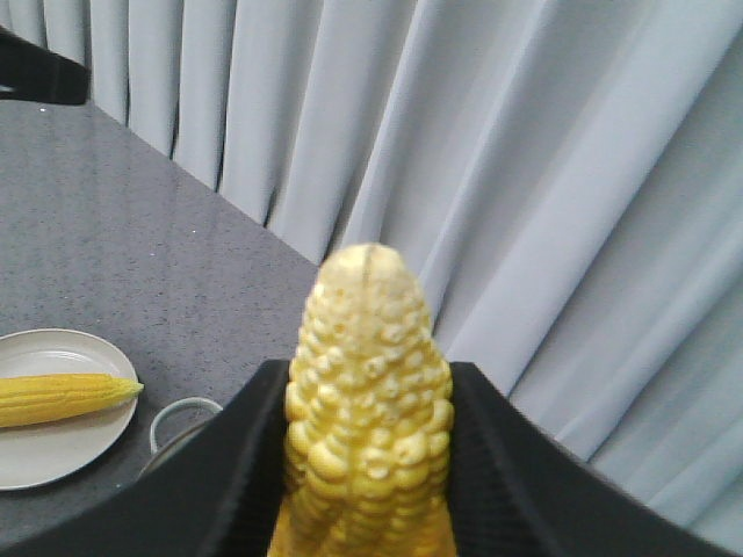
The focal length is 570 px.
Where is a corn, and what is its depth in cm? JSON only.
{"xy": [369, 412], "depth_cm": 9.8}
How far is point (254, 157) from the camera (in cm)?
88.5
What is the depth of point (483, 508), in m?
0.084
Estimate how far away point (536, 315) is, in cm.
67.8
